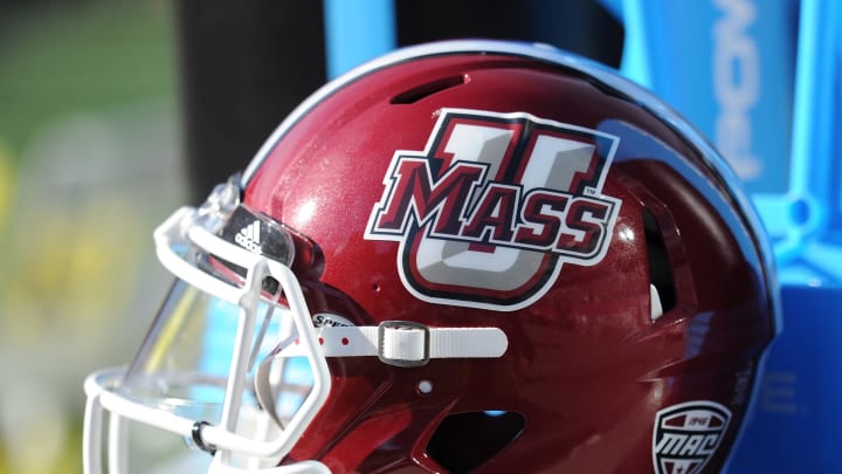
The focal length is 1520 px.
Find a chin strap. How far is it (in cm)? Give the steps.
Position in the image: (406, 342)
Edge pixels: (277, 354), (506, 342)
Apparent size = sqrt((506 - 277)**2 + (354 - 342)**2) = 229 px
Real size ~ 11.9 cm
Depth = focal length * real size / apparent size = 1520 * 11.9 / 229 = 79.0 cm
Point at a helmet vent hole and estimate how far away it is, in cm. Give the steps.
Position in the image: (658, 262)
Edge pixels: (646, 208), (669, 309)
Apparent size = sqrt((669 - 646)**2 + (309 - 208)**2) = 104 px
Real size ~ 5.6 cm
Depth = focal length * real size / apparent size = 1520 * 5.6 / 104 = 81.8 cm
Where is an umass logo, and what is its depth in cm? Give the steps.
Position in the image: (495, 207)
Edge pixels: (366, 238), (605, 177)
Apparent size = sqrt((605 - 366)**2 + (238 - 177)**2) = 247 px
Real size ~ 12.9 cm
Depth = focal length * real size / apparent size = 1520 * 12.9 / 247 = 79.4 cm
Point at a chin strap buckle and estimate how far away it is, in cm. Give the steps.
Position in the image: (404, 343)
Edge pixels: (378, 337), (429, 350)
Apparent size = sqrt((429 - 378)**2 + (350 - 337)**2) = 53 px
Real size ~ 2.7 cm
Depth = focal length * real size / apparent size = 1520 * 2.7 / 53 = 77.4 cm
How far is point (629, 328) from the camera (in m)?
0.81
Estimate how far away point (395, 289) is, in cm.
79.2
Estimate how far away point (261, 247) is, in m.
0.82
